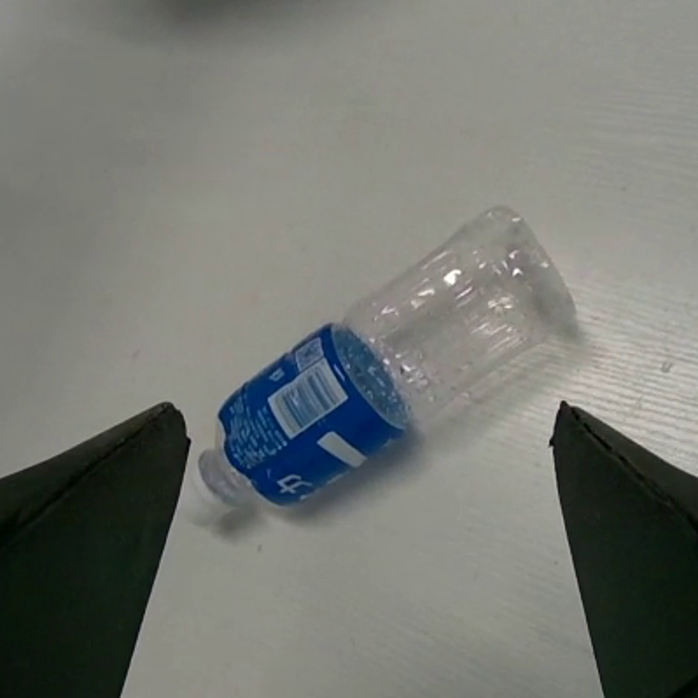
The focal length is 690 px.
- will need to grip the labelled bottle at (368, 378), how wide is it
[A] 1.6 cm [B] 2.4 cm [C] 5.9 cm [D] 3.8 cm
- [C] 5.9 cm
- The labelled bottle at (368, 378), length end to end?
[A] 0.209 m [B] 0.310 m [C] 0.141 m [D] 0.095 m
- [A] 0.209 m
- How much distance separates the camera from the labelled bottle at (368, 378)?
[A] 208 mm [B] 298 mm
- [B] 298 mm
